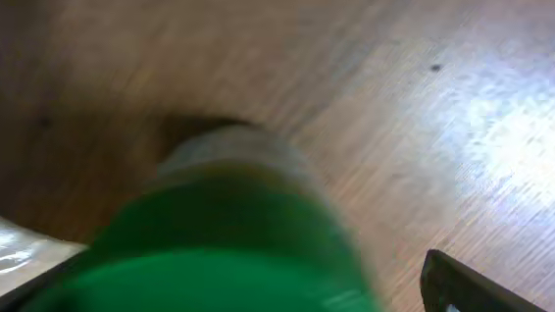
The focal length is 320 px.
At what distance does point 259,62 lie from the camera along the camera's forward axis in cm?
11.6

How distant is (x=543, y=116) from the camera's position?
127 millimetres

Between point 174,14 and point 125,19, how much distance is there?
18 mm

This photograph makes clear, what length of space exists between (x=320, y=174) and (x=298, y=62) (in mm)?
44

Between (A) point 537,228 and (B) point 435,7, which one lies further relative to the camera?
(A) point 537,228

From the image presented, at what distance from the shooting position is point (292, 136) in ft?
0.407

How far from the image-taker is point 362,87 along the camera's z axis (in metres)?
0.120

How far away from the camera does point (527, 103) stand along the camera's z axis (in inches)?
4.92

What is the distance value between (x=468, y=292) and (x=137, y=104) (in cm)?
11.8

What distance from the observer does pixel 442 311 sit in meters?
0.087

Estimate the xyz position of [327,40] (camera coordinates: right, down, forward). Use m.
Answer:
(0.018, -0.042, 0.115)

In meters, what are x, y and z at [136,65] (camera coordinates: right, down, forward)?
(-0.052, -0.033, 0.114)

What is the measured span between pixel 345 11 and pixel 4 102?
13.1 cm

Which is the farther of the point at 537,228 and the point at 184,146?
the point at 537,228

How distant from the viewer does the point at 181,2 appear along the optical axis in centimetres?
10.8

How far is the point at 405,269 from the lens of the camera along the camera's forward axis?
144 millimetres

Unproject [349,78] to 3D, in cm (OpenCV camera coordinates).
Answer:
(2.7, -2.9, 11.9)

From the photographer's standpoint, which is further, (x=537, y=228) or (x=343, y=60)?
(x=537, y=228)

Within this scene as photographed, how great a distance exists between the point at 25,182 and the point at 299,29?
12.4 cm

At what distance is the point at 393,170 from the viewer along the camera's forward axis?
0.428 ft

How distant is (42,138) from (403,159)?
0.143 meters
